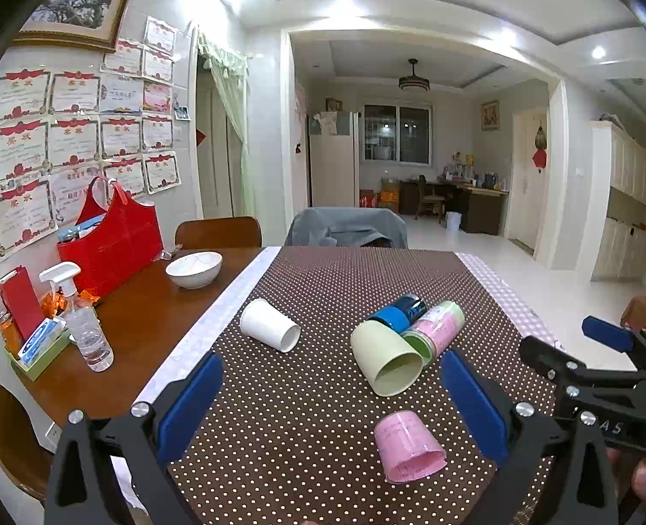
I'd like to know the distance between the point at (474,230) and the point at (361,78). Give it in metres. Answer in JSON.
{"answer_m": 3.33}
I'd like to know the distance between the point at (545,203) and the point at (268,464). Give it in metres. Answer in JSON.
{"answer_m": 3.74}
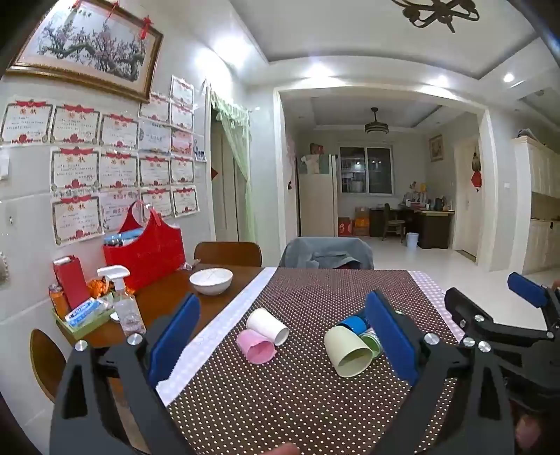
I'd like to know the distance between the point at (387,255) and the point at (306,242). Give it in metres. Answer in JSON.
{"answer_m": 2.64}
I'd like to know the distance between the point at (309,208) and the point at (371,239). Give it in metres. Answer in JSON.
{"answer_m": 1.56}
